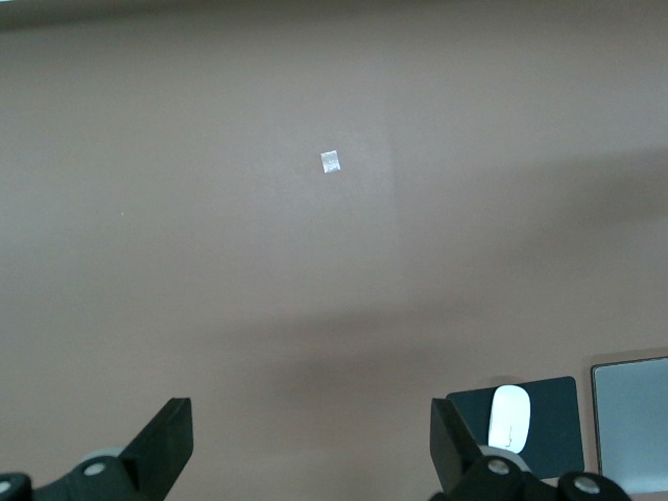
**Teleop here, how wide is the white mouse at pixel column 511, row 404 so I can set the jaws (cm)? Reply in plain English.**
A grasp on the white mouse at pixel column 511, row 404 requires a jaw opening of about 6.1 cm.

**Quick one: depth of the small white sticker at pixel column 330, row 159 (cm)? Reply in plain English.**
Looking through the camera, the small white sticker at pixel column 330, row 159 is about 60.7 cm away.

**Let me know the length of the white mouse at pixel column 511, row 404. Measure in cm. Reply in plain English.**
In the real world, the longest dimension of the white mouse at pixel column 511, row 404 is about 10.4 cm.

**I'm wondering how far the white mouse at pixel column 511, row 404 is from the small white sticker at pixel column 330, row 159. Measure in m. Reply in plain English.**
Going straight from the small white sticker at pixel column 330, row 159 to the white mouse at pixel column 511, row 404 covers 0.470 m.

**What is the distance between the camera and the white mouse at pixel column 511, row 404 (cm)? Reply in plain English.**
Measured from the camera, the white mouse at pixel column 511, row 404 is 62.4 cm away.

